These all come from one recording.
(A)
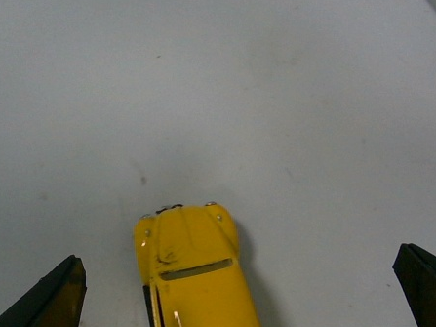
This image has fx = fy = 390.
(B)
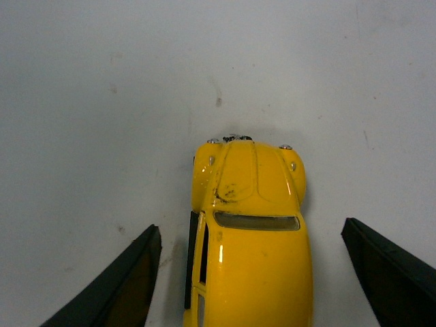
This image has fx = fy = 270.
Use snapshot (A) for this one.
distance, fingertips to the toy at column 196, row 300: 2.3 inches
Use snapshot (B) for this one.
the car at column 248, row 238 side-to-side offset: 0.1 inches to the right
